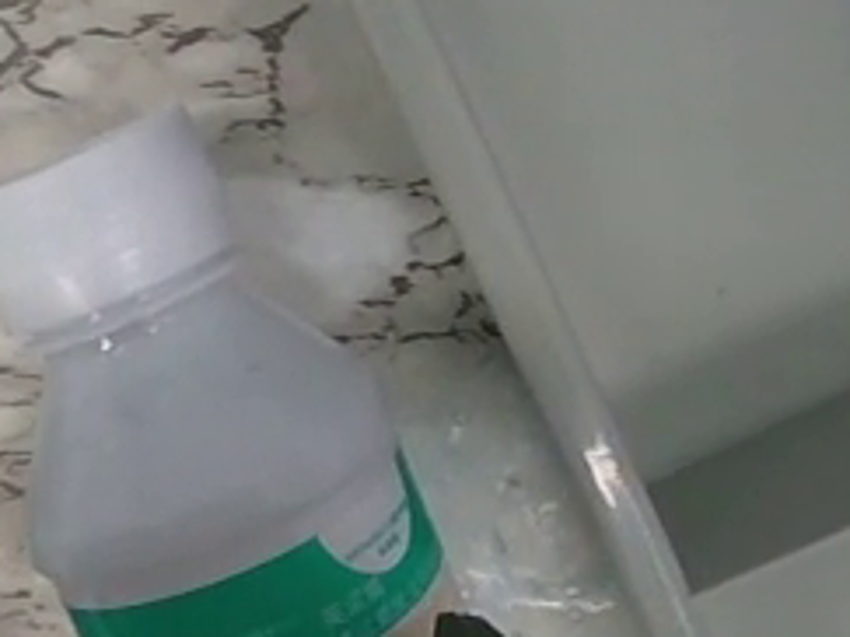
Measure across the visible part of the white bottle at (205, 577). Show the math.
Real size ≈ 4.1 cm
Endpoints: (81, 636), (411, 482)
Size in pixels = √((411 − 81)² + (636 − 482)²) = 364 px
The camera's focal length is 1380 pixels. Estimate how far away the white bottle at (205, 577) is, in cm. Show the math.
Depth = focal length × real size / size in pixels = 1380 × 4.1 / 364 = 15.5 cm
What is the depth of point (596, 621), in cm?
19.2
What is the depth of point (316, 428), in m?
0.146
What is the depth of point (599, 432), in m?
0.152
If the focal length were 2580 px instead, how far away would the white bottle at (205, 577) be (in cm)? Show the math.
Depth = focal length × real size / size in pixels = 2580 × 4.1 / 364 = 29.1 cm
